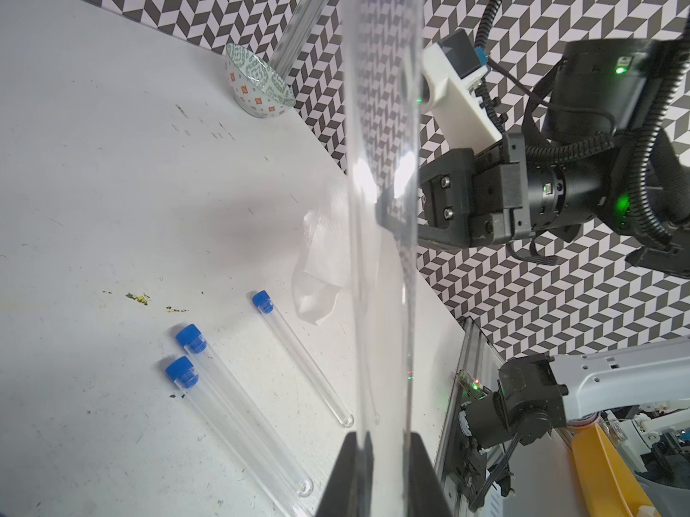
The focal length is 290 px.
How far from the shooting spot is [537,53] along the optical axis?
51.8 centimetres

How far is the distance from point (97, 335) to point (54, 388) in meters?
0.036

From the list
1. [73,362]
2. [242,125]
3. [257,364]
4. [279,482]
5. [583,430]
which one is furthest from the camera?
[583,430]

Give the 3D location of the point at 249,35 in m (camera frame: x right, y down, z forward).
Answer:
(-0.188, -0.414, 0.613)

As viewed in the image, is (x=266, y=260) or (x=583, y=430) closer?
(x=266, y=260)

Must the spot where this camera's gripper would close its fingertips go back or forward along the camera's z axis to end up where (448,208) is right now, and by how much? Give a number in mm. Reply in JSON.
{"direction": "forward", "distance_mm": 102}

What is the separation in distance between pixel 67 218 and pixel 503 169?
32.0 centimetres

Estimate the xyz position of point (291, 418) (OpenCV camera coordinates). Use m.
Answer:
(-0.048, 0.138, 0.262)

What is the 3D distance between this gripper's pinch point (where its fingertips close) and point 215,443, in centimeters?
17.5

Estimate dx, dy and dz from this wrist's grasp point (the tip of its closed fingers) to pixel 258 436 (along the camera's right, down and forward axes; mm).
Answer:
(-77, 82, 143)

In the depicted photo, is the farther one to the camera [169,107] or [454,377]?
[454,377]

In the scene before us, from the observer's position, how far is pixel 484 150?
0.192m

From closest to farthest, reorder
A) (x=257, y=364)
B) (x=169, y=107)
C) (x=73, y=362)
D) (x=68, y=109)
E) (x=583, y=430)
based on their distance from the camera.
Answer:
(x=73, y=362) → (x=257, y=364) → (x=68, y=109) → (x=169, y=107) → (x=583, y=430)

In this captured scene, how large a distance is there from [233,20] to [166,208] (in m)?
0.450

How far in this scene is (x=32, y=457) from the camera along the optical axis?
161 millimetres

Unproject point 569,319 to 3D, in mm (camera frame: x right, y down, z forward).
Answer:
(501, 126, 605)

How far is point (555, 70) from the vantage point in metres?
0.219

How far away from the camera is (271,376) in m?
0.273

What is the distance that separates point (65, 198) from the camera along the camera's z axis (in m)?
0.250

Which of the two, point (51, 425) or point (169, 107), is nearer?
point (51, 425)

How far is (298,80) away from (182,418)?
71.6 centimetres

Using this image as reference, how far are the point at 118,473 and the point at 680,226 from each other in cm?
40.4

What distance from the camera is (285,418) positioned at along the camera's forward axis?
25.8 cm

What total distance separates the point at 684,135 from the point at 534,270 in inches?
12.21

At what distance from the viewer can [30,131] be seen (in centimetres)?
26.5

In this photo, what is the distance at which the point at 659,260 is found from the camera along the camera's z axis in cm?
21.1

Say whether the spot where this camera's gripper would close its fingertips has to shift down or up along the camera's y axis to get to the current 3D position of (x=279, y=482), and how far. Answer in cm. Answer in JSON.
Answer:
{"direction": "down", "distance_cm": 11.1}
